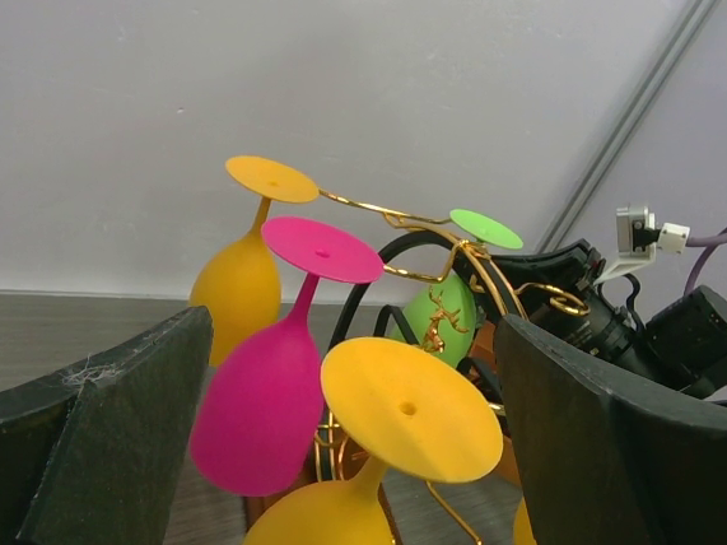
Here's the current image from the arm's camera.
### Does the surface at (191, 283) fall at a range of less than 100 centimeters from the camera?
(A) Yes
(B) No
(A)

